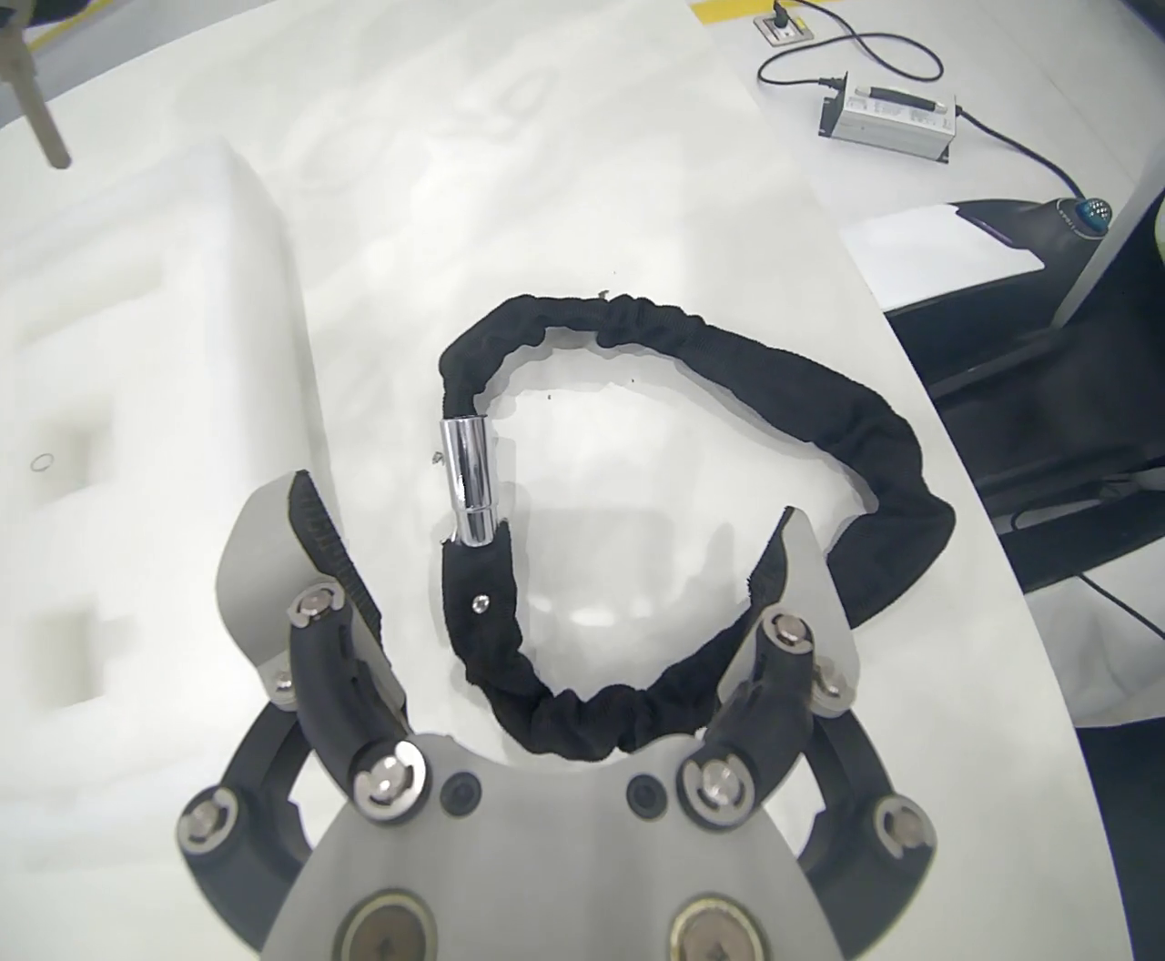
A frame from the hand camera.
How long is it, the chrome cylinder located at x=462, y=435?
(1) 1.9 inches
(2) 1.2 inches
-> (1) 1.9 inches
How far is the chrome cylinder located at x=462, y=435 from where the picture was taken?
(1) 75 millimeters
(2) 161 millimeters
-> (2) 161 millimeters
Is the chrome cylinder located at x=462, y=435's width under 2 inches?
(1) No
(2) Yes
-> (2) Yes
